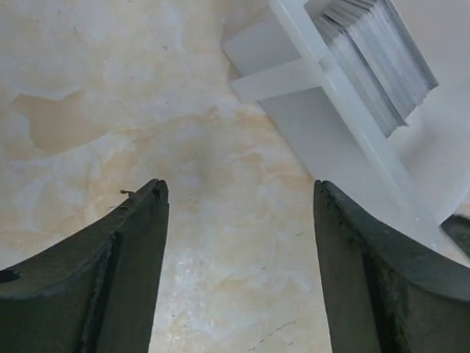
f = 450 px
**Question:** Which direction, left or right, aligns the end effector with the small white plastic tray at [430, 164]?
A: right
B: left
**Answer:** A: right

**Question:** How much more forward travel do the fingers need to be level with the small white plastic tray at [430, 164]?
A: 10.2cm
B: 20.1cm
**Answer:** A: 10.2cm

